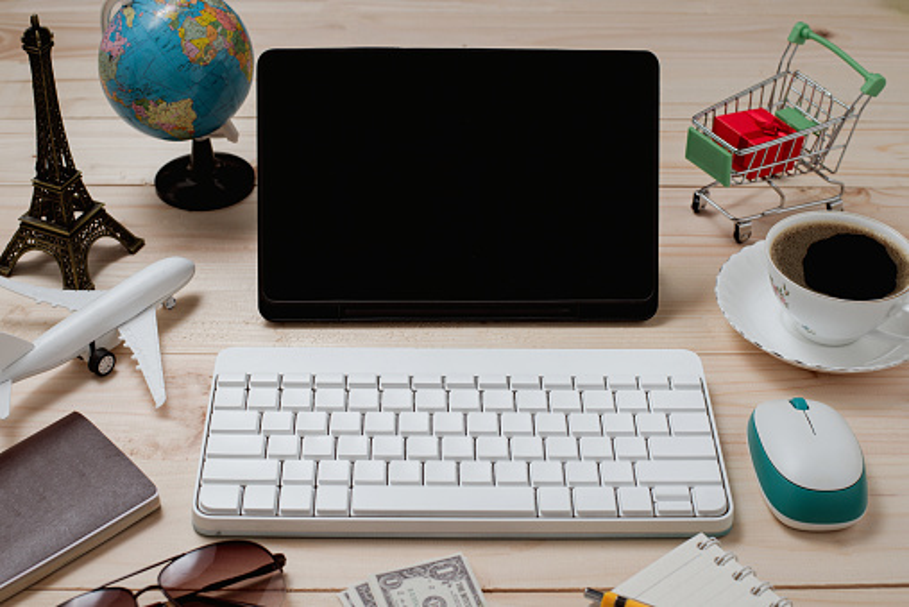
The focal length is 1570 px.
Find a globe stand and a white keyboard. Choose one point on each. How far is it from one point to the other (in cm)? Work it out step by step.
Globe stand: at (204, 179), depth ≈ 103.3 cm
White keyboard: at (462, 444), depth ≈ 83.3 cm
Offset in the image plane ≈ 23.0 cm
Depth offset = 103.3 - 83.3 = 20.0 cm
Total distance = sqrt(offset in the image plane^2 + depth offset^2) = sqrt(23.0^2 + 20.0^2) = 30.5 cm
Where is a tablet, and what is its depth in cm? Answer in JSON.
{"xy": [455, 185], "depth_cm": 91.6}
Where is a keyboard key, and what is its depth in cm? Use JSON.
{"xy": [444, 502], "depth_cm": 80.8}
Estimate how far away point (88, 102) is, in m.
1.122
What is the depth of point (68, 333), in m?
0.881
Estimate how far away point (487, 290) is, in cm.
92.2
